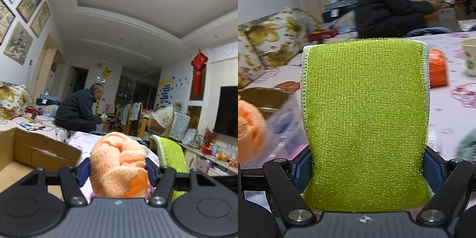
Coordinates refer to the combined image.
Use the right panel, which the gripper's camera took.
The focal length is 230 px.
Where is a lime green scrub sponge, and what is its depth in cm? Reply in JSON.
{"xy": [365, 121], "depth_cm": 11.5}
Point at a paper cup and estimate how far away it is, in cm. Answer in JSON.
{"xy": [474, 56], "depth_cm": 45.6}
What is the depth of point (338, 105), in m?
0.116
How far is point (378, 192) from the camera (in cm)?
11.7
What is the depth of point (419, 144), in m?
0.116
